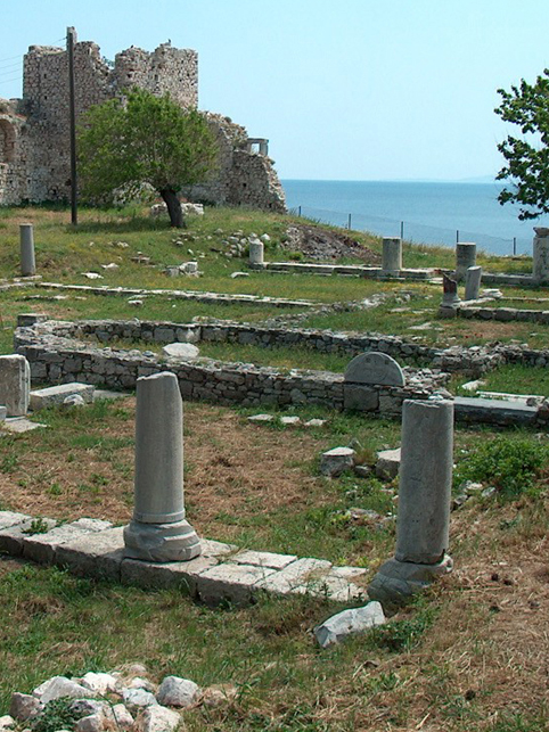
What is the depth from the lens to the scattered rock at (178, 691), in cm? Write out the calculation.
Edges: (155, 693), (201, 693)
Actual size across the view ≈ 23.6 cm
Apparent size = 201 - 155 = 46 px
Focal length ≈ 1030 px
Depth = focal length × actual size / apparent size = 1030 × 23.6 / 46 = 528.4 cm
